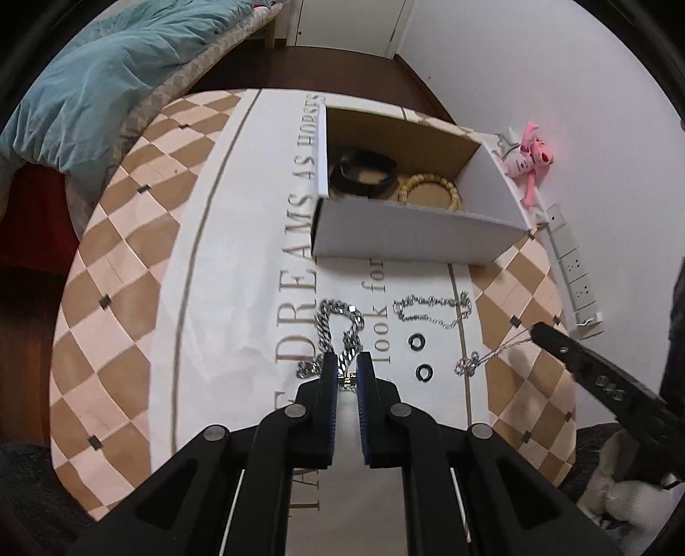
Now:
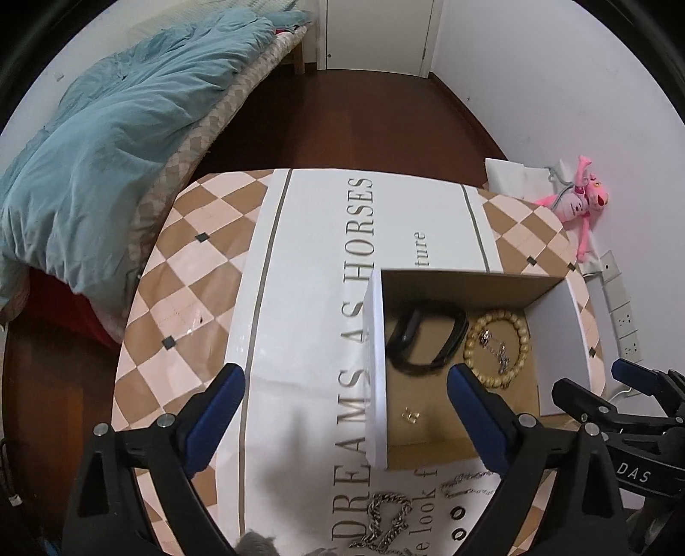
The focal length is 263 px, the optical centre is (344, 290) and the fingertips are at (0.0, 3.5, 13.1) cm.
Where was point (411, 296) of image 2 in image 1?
[349, 144]
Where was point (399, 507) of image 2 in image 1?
[349, 321]
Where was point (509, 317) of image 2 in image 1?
[439, 181]
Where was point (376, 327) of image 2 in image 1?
[320, 138]
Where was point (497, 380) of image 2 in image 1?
[431, 207]
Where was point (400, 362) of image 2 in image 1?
[340, 181]
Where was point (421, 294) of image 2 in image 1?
[358, 145]
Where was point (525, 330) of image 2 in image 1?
[456, 191]
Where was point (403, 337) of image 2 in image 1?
[342, 159]
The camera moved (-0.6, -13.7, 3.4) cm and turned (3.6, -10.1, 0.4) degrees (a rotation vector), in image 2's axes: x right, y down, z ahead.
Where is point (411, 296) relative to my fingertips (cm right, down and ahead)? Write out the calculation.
In image 1: (349, 144)
Lens distortion: too large to triangulate
Depth ≈ 19.4 cm
Right of the camera = (x - centre x) * depth / focal length = (411 - 344) * 19.4 / 263 = 4.9 cm
Down from the camera = (y - centre y) * depth / focal length = (296 - 290) * 19.4 / 263 = 0.4 cm
Offset = (right, down, depth) - fingertips = (4.9, 0.4, 19.4) - (0.0, 3.5, 13.1) = (4.9, -3.1, 6.3) cm
Is that point where the fingertips would close? no
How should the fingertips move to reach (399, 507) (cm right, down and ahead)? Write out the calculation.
In image 1: (349, 321)
Lens distortion: too large to triangulate
Depth ≈ 15.2 cm
Right of the camera ≈ 4.3 cm
Down from the camera ≈ 17.2 cm
Offset = (right, down, depth) - fingertips = (4.3, 17.2, 15.2) - (0.0, 3.5, 13.1) = (4.3, 13.7, 2.1) cm
Is that point where the fingertips would close? no
